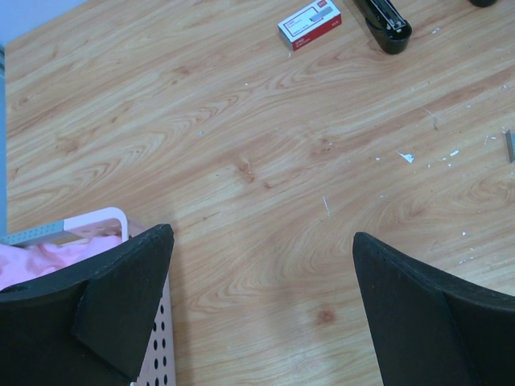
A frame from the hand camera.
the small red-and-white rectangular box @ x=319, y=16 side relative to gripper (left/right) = Right.
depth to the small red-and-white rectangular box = 0.38 metres.
